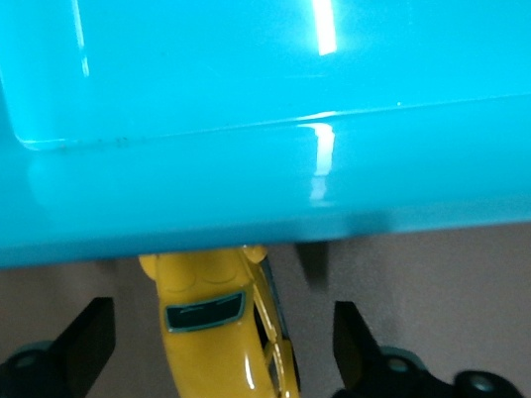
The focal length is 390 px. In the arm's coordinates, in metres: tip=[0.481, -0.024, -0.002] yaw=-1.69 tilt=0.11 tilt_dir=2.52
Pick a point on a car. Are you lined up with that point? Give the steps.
Car: pixel (226, 333)
Going straight down, the gripper lands at: (224, 323)
Gap right in the picture ~ 0.004 m
Gap up in the picture ~ 0.013 m (measured in the arm's xy plane; from this camera angle, the point appears below the landing spot)
Picture right, in the arm's axes = (cos(yaw), sin(yaw)) = (cos(-1.69), sin(-1.69)) = (-0.119, -0.993)
Picture up, in the arm's axes = (-sin(yaw), cos(yaw)) = (0.993, -0.119)
Move = gap right * picture right + gap up * picture up = 0.004 * (-0.119, -0.993) + 0.013 * (0.993, -0.119) = (0.012, -0.006) m
Target = tip + move = (0.481, -0.024) + (0.012, -0.006) = (0.493, -0.030) m
Distance to move = sqrt(0.012**2 + (-0.006)**2) = 0.013 m
Lined up (within 0.02 m)? 0.013 < 0.02, so yes
